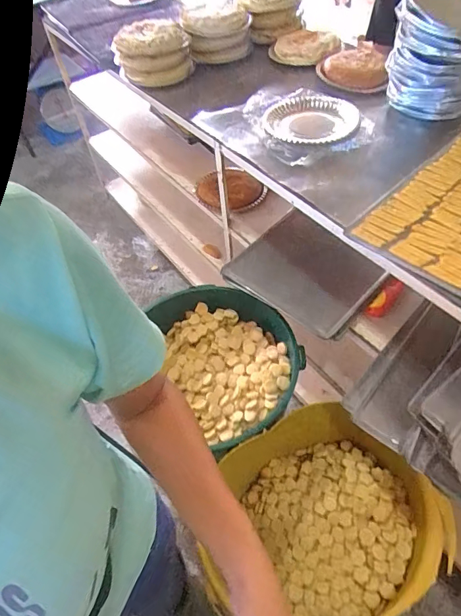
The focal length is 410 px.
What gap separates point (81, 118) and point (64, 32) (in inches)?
20.36

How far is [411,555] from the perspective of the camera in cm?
84.5

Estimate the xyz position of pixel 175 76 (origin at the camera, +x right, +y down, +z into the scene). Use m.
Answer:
(-0.160, -0.672, 1.204)

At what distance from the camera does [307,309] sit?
0.978 metres

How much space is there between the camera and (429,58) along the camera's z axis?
0.866 metres

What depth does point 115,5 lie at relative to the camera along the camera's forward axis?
1673mm

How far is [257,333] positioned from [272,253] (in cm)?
21.6

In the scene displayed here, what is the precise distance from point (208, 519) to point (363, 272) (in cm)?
75.6

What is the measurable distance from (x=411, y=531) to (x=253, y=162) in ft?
2.824

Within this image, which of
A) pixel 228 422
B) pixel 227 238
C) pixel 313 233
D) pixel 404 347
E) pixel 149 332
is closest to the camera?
pixel 149 332

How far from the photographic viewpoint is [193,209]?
1.558 m

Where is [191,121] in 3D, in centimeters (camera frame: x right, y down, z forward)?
(-10.0, -48.4, 107.8)

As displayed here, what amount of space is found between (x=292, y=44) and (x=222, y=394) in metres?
1.077

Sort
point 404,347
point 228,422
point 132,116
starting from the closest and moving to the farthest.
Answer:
point 404,347, point 228,422, point 132,116

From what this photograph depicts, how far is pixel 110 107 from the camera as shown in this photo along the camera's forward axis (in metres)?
1.690

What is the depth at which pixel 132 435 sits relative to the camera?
43.2 cm

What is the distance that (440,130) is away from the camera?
93.9 cm

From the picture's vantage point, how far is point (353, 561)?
88.0 cm

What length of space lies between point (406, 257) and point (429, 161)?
0.929 ft

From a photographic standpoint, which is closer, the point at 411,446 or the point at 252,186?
the point at 411,446

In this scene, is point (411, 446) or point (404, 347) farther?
point (404, 347)

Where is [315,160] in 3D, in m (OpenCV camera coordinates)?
(0.188, -0.324, 0.914)

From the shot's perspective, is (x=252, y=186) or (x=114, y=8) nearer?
(x=252, y=186)
